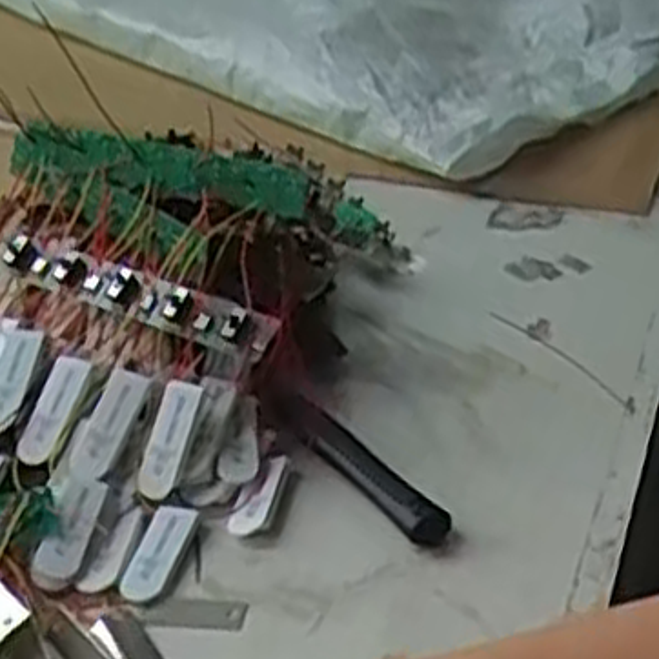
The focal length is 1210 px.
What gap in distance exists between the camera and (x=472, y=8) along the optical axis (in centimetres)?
126.7

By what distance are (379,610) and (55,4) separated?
942 millimetres

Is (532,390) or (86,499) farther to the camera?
(532,390)

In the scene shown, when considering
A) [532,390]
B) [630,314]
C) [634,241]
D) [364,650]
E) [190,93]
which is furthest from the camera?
[190,93]

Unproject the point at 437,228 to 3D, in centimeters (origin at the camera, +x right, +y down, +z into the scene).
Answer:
(7.6, -7.1, 85.3)

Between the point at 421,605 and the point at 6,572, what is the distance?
186mm

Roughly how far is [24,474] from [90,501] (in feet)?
0.155

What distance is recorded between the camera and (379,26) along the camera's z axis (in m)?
1.109

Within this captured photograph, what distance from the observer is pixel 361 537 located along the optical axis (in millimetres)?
589

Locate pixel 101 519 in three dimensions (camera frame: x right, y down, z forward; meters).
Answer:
(-0.108, 0.090, 0.593)

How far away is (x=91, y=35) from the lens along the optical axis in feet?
4.053

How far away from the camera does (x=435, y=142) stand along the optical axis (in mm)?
918

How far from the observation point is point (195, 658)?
53.0 centimetres

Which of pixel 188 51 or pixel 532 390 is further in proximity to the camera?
pixel 188 51

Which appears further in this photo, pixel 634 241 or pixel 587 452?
pixel 634 241

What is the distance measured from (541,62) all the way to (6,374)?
2.166 ft

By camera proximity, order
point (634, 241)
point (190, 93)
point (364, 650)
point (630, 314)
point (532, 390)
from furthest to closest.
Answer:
1. point (190, 93)
2. point (634, 241)
3. point (630, 314)
4. point (532, 390)
5. point (364, 650)

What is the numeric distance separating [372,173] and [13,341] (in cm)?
37.8

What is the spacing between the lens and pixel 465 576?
555 mm

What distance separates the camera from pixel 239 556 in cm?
57.7

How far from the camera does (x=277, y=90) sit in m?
1.040

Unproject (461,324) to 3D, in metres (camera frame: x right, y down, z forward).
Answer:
(0.081, -0.003, 0.748)

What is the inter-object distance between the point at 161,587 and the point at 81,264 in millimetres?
190
